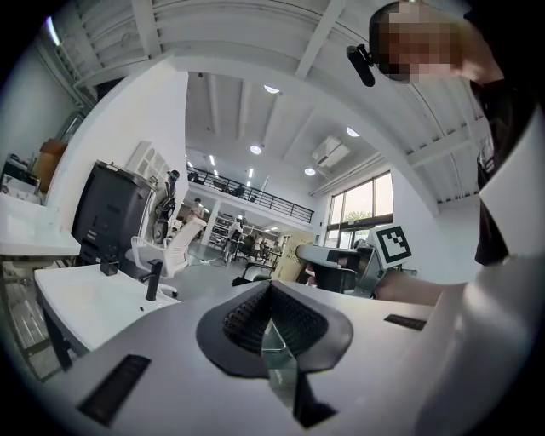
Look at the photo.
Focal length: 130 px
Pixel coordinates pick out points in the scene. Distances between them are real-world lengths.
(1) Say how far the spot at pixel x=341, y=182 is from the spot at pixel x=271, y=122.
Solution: 4124 mm
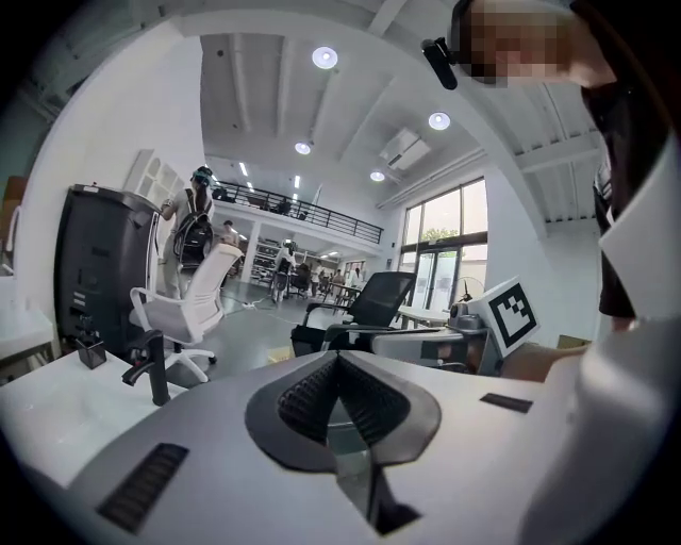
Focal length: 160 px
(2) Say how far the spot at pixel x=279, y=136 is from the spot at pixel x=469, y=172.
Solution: 6232 mm
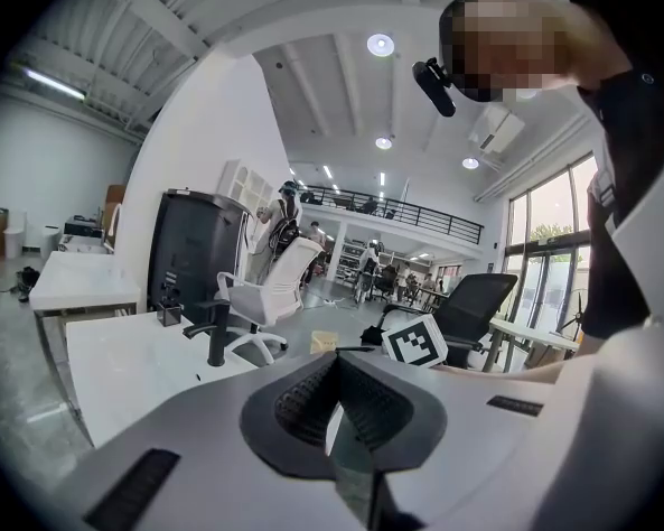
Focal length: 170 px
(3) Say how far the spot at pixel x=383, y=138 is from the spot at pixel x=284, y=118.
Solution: 3643 mm
